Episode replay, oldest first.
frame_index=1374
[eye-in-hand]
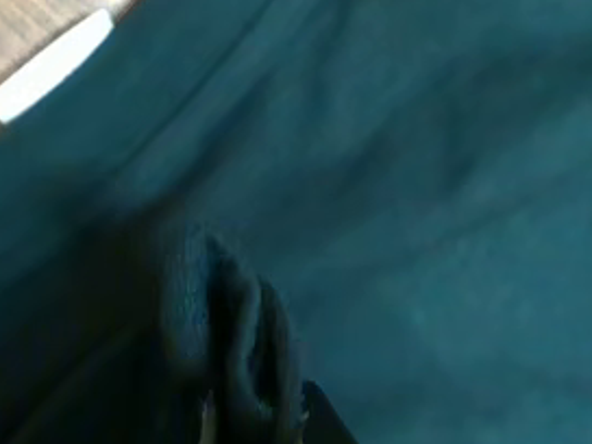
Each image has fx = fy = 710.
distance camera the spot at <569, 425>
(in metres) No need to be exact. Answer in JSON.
{"estimate_m": 0.17}
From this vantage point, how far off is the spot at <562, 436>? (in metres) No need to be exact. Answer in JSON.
{"estimate_m": 0.17}
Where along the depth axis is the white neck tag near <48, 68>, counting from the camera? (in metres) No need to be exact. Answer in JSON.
{"estimate_m": 0.13}
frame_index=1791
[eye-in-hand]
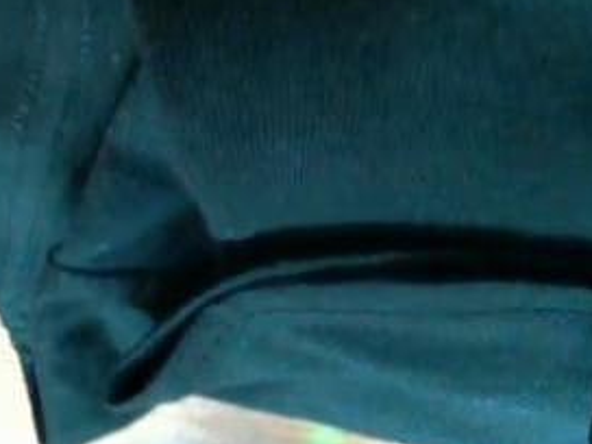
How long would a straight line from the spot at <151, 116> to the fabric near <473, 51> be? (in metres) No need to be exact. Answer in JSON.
{"estimate_m": 0.05}
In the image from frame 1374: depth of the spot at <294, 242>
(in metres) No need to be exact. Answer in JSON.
{"estimate_m": 0.15}
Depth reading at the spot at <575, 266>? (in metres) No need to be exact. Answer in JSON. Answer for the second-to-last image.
{"estimate_m": 0.17}
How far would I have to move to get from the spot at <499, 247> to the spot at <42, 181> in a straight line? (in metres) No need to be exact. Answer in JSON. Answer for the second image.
{"estimate_m": 0.09}
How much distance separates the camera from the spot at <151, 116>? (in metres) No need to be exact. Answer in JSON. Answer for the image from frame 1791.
{"estimate_m": 0.12}
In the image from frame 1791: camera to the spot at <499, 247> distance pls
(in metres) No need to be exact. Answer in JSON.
{"estimate_m": 0.13}
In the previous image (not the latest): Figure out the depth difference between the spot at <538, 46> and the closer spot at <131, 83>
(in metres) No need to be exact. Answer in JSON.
{"estimate_m": 0.03}
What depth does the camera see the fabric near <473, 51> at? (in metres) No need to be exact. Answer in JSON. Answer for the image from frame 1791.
{"estimate_m": 0.10}
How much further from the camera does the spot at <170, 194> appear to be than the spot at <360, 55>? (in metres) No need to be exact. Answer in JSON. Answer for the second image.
{"estimate_m": 0.03}
